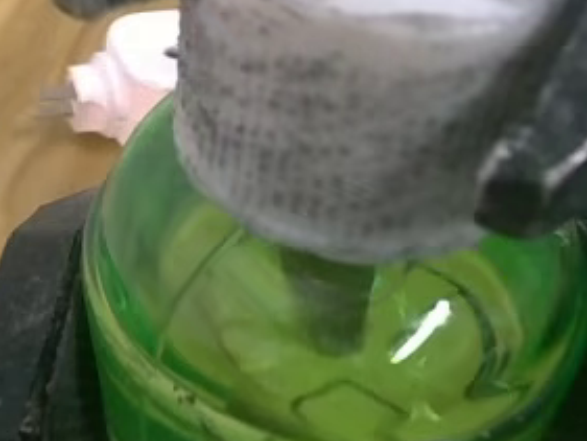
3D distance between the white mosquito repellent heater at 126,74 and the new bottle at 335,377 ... 11 inches.
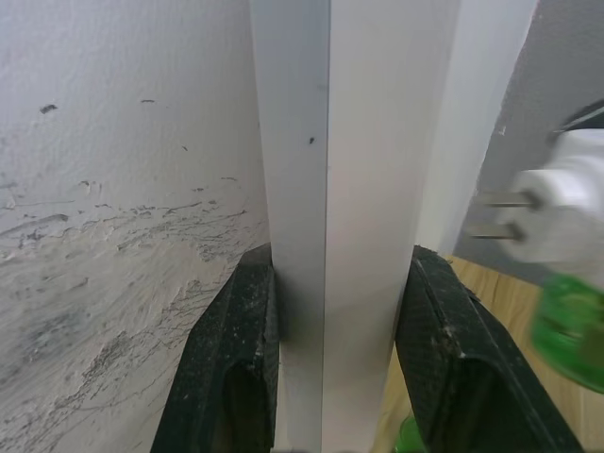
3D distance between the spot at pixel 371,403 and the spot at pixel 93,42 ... 6 inches.
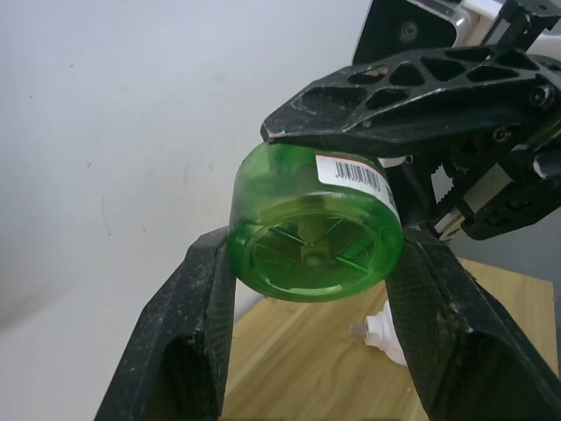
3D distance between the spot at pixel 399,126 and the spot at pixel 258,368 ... 12 inches.
